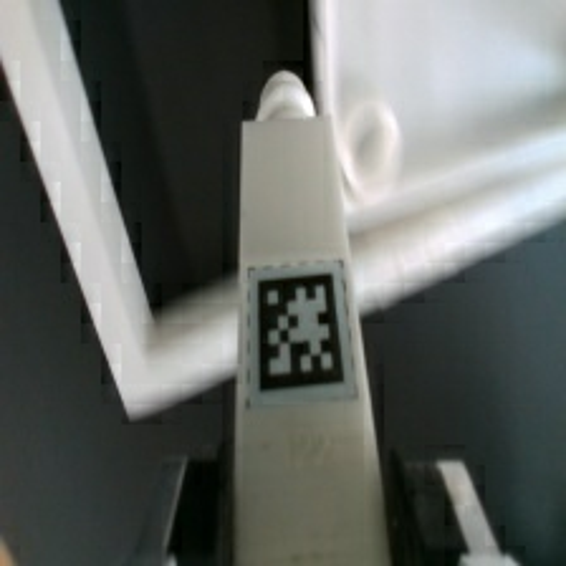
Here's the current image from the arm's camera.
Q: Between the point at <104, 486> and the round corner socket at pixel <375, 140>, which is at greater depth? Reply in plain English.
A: The point at <104, 486> is further away.
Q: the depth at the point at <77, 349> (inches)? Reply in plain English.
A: Somewhere near 11.1 in.
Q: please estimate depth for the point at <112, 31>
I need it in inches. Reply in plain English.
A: The camera is 8.9 in from the point at <112, 31>.
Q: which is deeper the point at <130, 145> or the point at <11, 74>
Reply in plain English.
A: That would be the point at <130, 145>.
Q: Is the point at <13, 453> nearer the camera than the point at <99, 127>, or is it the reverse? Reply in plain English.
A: The point at <99, 127> sits closer.
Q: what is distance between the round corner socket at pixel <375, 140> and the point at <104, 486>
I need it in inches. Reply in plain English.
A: About 10.2 in.
